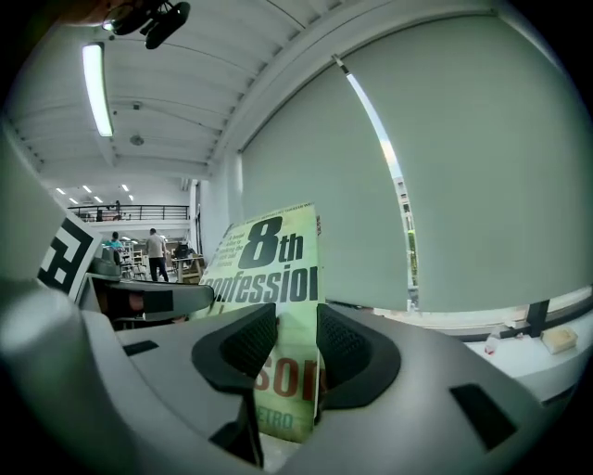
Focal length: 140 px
Would you say the spot at pixel (283, 313) lies more than 6 inches from where the camera is? Reply YES or NO.
Answer: NO
Does the book at (269, 277) lie farther from the camera than the spot at pixel (257, 314)? Reply YES or NO.
Answer: YES
distance camera the spot at pixel (268, 313)
No need to be exact.
Answer: Around 4 inches.
The spot at pixel (283, 313) to the spot at pixel (236, 119), how far? No need to be exact.
Answer: Best guess: 86 inches.
What distance separates the spot at pixel (240, 295) from the camera? No need to be exact.
Answer: 5 inches or so.
What's the distance to the spot at pixel (210, 197) from the camera position? No need to be exact.
Answer: Close to 101 inches.
So how far away from us is the spot at pixel (215, 158) in this picture? No need to be exact.
Answer: Approximately 83 inches.
